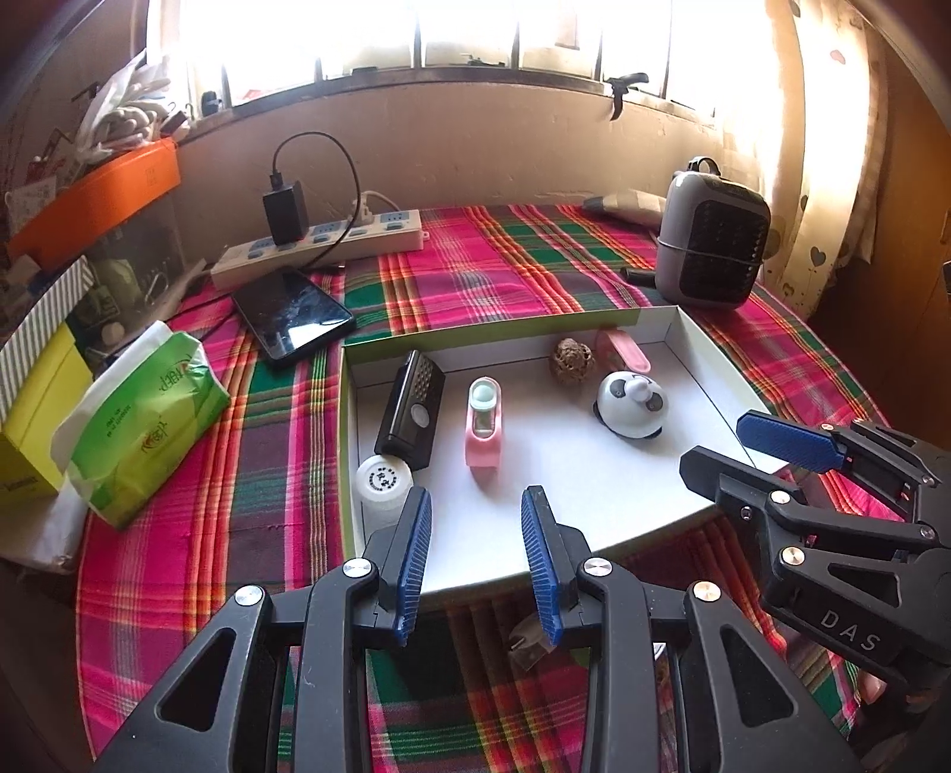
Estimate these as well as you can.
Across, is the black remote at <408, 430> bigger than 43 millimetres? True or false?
false

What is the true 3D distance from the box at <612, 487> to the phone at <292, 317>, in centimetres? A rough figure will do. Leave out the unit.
27

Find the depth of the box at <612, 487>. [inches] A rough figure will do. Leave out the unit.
7

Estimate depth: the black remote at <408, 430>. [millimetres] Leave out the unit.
176

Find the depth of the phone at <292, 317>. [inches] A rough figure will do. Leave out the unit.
11

